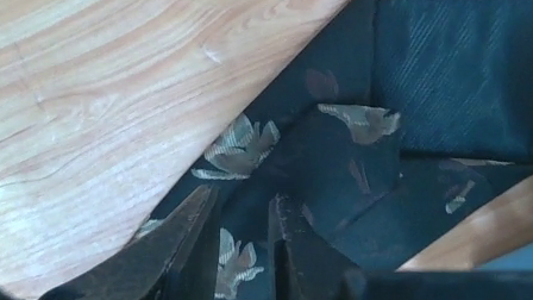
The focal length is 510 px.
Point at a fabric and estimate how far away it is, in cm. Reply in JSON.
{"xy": [395, 127], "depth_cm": 15.8}
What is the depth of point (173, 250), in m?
0.095
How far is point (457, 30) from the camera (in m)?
0.151
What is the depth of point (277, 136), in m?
0.165
